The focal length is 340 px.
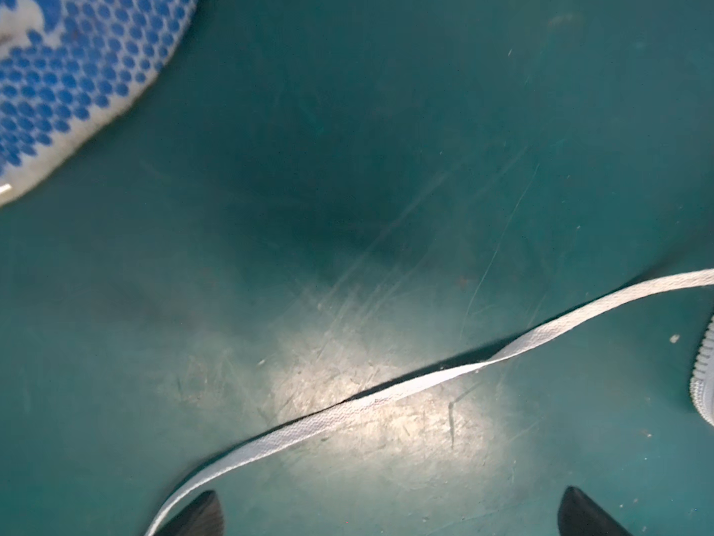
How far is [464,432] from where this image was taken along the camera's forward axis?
0.558 ft

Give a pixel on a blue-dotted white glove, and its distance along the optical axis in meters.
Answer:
[19, 82], 0.119 meters

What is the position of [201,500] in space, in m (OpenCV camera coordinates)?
(-0.039, 0.055, 0.084)

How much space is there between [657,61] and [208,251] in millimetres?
217

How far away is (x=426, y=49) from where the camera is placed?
14.0 cm

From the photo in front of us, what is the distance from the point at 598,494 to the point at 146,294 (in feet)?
0.91

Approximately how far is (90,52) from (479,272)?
0.521 ft

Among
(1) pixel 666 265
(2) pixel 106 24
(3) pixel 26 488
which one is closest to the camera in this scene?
(2) pixel 106 24

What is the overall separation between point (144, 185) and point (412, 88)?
0.354 ft

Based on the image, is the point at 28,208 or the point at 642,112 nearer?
the point at 28,208

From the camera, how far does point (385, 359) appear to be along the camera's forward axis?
0.515 feet

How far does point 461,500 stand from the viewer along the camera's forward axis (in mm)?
178

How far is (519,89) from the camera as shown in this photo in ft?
0.48

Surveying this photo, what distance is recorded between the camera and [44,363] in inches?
5.55

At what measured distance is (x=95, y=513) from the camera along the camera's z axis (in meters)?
0.15

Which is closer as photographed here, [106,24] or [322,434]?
[106,24]

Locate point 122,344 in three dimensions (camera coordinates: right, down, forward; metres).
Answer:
(-0.093, 0.030, 0.143)

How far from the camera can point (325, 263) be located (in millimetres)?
148
